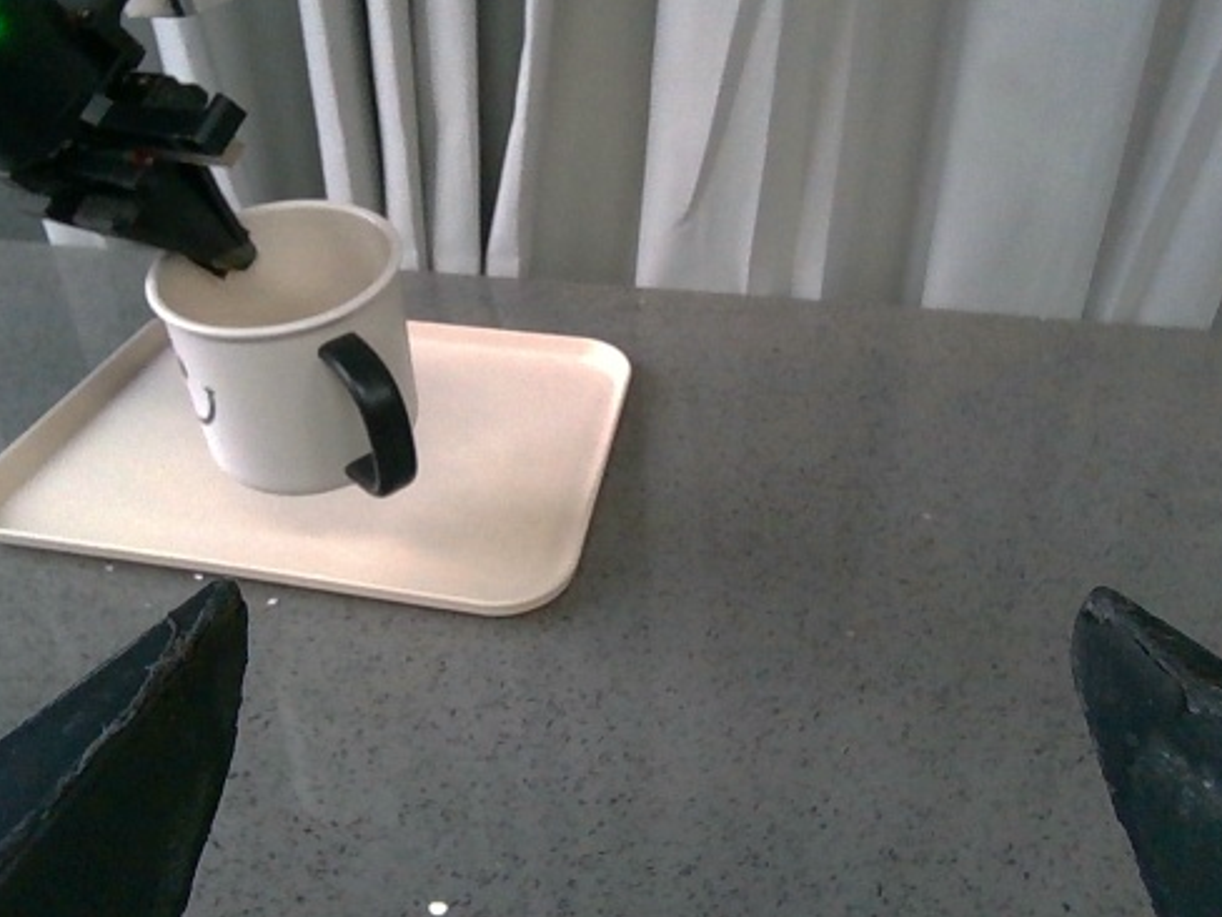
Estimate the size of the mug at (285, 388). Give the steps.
Real size ≈ 12.2 cm
Edge pixels: (265, 204), (297, 492)
Apparent size = sqrt((297 - 265)^2 + (492 - 204)^2) = 290 px
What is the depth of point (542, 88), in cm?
61.3
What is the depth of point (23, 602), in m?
0.43
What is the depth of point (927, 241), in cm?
64.0
